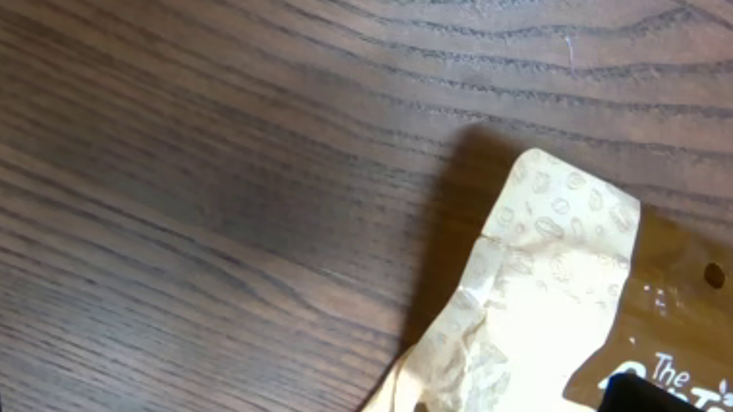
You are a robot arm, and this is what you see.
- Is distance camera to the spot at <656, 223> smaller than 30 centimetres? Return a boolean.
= True
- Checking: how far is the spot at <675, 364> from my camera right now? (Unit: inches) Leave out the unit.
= 7.5
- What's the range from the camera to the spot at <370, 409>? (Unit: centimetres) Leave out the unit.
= 22.7
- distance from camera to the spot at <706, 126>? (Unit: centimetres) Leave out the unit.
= 21.0
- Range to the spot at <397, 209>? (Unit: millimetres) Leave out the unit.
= 206
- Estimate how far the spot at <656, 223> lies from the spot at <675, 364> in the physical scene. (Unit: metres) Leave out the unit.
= 0.040
